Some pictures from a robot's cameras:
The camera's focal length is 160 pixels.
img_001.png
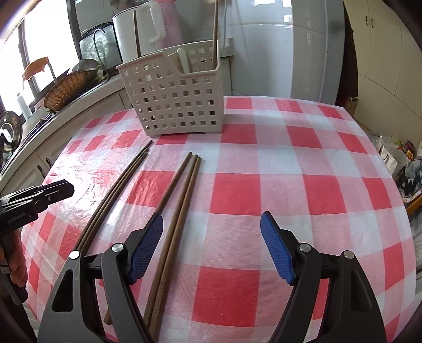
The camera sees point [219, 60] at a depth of 21.0 centimeters.
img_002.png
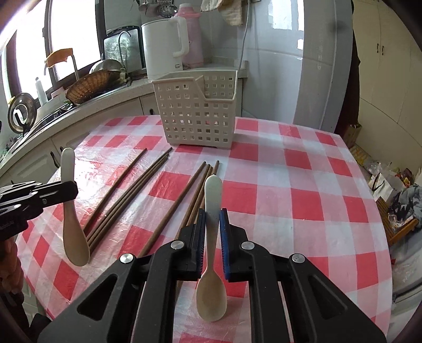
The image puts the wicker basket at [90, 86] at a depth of 43.4 centimeters.
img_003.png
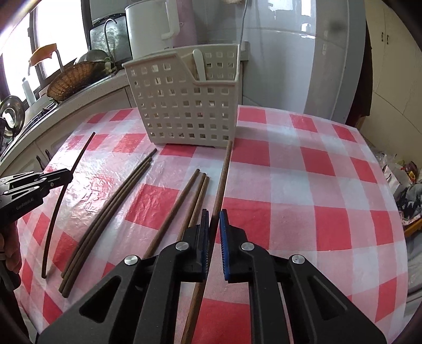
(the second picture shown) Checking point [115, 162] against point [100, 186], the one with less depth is point [100, 186].
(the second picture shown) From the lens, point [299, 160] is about 30.1 centimeters away.
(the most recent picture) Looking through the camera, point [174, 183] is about 21.1 centimeters away.
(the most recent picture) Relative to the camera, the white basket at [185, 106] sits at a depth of 20.1 centimeters.
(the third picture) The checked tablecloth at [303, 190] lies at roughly 18.9 centimeters from the camera.
